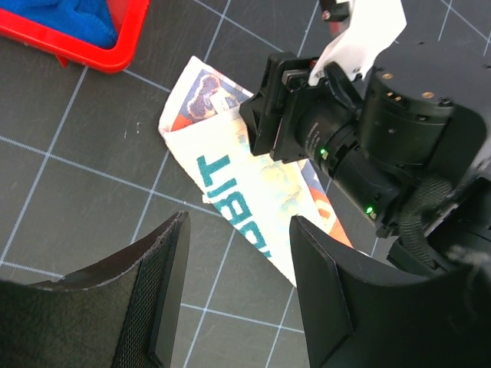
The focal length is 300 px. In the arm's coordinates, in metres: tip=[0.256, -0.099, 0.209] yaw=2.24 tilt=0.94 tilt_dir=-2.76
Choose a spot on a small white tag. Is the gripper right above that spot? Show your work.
Small white tag: pixel (217, 99)
Where the gripper would land: (176, 204)
Gap right in the image ≈ 0.045 m
Gap up in the image ≈ 0.118 m
Image right, in the arm's axes = (cos(yaw), sin(yaw)) = (cos(2.24), sin(2.24)) = (-0.620, 0.784)
Image up, in the arm's axes = (-sin(yaw), cos(yaw)) = (-0.784, -0.620)
Move = gap right × image right + gap up × image up = 0.045 × (-0.620, 0.784) + 0.118 × (-0.784, -0.620) = (-0.120, -0.038) m
New position = tip + move = (0.256, -0.099) + (-0.120, -0.038) = (0.136, -0.137) m
Length of the move = √((-0.120)² + (-0.038)²) = 0.126 m
Lined up (within 0.02 m)? 0.126 ≥ 0.02, so no
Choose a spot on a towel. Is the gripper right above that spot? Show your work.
Towel: pixel (84, 19)
Where the gripper would land: (176, 204)
Gap right in the image ≈ -0.085 m
Gap up in the image ≈ 0.158 m
Image right, in the arm's axes = (cos(yaw), sin(yaw)) = (cos(2.24), sin(2.24)) = (-0.620, 0.784)
Image up, in the arm's axes = (-sin(yaw), cos(yaw)) = (-0.784, -0.620)
Move = gap right × image right + gap up × image up = -0.085 × (-0.620, 0.784) + 0.158 × (-0.784, -0.620) = (-0.071, -0.165) m
New position = tip + move = (0.256, -0.099) + (-0.071, -0.165) = (0.185, -0.264) m
Length of the move = √((-0.071)² + (-0.165)²) = 0.180 m
Lined up (within 0.02 m)? 0.180 ≥ 0.02, so no
